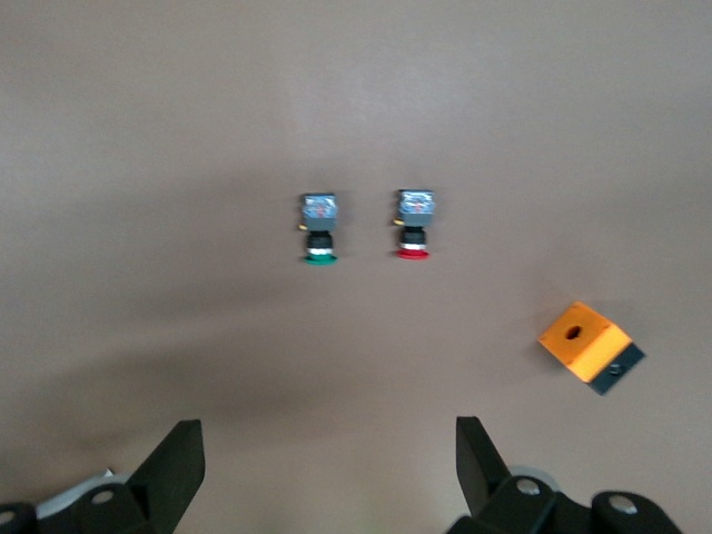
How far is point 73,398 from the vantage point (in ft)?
1.73

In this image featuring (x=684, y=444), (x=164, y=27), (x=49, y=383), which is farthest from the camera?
(x=684, y=444)

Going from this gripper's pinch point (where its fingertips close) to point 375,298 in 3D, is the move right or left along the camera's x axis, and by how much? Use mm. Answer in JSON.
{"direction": "right", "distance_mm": 31}

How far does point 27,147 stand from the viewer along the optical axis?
442 millimetres

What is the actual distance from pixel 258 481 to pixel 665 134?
0.68 meters

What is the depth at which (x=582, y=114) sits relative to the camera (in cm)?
48.2

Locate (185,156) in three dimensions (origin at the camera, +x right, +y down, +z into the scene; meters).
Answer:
(-0.186, -0.120, 0.458)

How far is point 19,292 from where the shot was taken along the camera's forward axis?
484 mm

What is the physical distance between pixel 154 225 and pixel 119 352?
0.17 metres

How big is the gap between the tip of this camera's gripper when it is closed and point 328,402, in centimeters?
41.5

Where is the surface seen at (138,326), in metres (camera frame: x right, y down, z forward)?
(-0.262, 0.069, 0.509)

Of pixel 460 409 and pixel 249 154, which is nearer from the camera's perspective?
pixel 249 154

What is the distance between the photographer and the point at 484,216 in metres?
0.51

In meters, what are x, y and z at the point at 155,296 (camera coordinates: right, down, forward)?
(-0.238, 0.032, 0.500)

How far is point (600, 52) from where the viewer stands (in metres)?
0.46

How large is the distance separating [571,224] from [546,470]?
368 mm

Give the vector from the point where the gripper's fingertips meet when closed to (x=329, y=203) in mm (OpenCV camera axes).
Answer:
(-20, -130, 299)

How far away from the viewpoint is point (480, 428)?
0.14 m

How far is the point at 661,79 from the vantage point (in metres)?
0.48

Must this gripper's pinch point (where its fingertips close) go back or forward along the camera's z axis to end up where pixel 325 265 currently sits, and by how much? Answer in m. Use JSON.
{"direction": "forward", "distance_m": 0.344}

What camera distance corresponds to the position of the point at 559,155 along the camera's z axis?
1.620 feet

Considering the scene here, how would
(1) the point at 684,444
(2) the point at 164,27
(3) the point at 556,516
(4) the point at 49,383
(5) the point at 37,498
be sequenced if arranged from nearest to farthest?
1. (3) the point at 556,516
2. (2) the point at 164,27
3. (4) the point at 49,383
4. (5) the point at 37,498
5. (1) the point at 684,444

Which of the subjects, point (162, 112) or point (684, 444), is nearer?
point (162, 112)

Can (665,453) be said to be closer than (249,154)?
No

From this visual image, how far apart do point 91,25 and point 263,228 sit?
25.5cm

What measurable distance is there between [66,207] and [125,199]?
0.209ft

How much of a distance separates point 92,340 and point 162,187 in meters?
0.21
